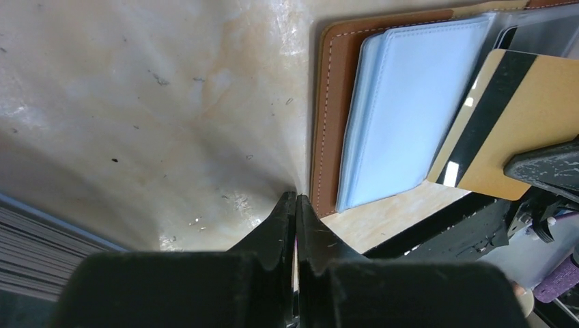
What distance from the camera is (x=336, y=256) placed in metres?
0.077

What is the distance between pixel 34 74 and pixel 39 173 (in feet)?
0.109

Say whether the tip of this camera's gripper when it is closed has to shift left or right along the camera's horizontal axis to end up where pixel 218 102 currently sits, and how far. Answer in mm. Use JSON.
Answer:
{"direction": "left", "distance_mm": 27}

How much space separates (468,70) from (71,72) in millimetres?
153

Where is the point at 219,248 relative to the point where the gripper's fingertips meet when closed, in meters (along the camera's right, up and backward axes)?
(-0.039, -0.024, -0.003)

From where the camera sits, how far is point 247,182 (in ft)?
0.436

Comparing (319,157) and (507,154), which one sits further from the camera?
(507,154)

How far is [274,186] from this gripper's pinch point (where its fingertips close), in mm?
15

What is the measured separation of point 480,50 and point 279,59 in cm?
9.4

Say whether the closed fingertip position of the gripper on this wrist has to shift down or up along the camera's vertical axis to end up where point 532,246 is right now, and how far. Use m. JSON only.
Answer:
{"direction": "down", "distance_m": 0.105}

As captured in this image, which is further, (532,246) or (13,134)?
(532,246)

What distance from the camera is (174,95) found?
0.317ft

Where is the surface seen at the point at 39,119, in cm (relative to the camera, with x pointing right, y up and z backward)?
(-7.4, 1.3, -8.4)

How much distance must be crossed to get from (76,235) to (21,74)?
0.058 metres

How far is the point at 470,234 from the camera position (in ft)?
0.975

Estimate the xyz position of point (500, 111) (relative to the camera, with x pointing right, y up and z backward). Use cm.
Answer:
(10.2, 2.6, -14.5)

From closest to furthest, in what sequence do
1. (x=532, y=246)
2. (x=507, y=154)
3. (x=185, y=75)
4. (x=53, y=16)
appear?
(x=53, y=16), (x=185, y=75), (x=507, y=154), (x=532, y=246)

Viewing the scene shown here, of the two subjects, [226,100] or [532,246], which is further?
[532,246]

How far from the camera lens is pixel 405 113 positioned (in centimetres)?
13.5

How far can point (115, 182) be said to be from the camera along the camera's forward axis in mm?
106

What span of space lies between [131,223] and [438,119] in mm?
149

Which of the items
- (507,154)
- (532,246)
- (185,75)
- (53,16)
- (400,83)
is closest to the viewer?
(53,16)

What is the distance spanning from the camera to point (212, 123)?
4.26 inches

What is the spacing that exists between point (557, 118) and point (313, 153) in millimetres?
119

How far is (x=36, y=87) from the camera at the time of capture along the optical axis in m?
0.080

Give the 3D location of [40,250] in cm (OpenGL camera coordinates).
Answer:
(-7.9, -2.7, -9.1)

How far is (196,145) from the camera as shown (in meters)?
0.111
